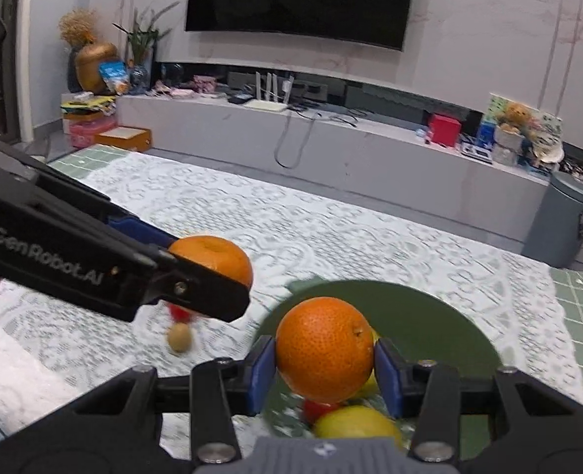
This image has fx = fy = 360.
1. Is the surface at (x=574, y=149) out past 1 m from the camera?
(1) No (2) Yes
2
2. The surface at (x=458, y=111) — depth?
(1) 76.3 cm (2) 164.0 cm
2
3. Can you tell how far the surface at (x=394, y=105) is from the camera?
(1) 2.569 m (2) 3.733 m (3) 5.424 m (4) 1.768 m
4
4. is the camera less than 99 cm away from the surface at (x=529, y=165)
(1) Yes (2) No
2
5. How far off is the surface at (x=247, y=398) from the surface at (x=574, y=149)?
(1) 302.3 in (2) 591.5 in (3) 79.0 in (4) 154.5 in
3
